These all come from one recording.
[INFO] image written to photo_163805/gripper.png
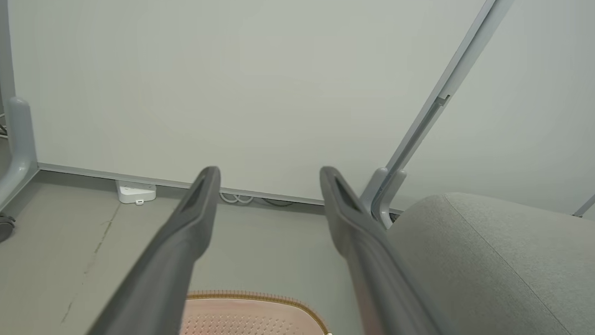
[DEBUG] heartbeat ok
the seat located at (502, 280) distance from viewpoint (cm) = 45.4
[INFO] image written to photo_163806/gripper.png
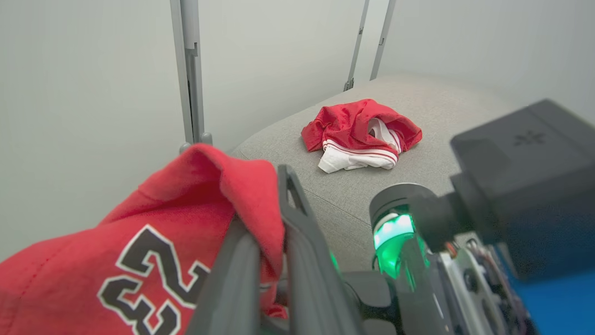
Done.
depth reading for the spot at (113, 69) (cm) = 50.1
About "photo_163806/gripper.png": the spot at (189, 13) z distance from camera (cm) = 59.8
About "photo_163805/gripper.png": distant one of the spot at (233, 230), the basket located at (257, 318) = spot at (233, 230)
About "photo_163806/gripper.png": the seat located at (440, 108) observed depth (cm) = 81.8
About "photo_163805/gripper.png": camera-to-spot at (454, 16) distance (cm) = 63.5
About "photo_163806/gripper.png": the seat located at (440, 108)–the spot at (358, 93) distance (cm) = 25.1
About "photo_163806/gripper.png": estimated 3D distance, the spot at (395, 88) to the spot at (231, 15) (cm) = 61.6
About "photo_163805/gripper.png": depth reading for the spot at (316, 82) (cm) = 64.9
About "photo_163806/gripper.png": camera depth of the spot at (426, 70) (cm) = 135.4
